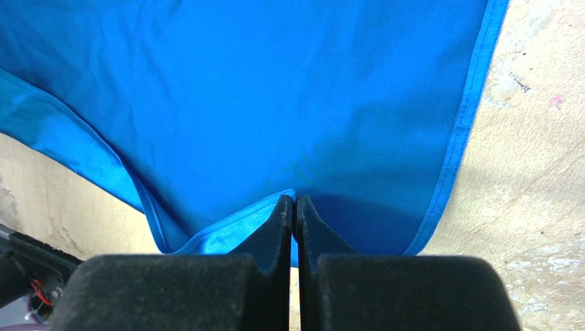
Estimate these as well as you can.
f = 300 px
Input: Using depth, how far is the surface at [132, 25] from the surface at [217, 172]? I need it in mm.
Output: 127
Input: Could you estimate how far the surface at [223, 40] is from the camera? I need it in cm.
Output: 19.6
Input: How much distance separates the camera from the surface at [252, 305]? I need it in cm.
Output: 4.1
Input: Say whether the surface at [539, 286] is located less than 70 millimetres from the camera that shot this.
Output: nope
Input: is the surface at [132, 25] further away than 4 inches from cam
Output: yep
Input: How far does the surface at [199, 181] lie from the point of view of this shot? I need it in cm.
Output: 24.4
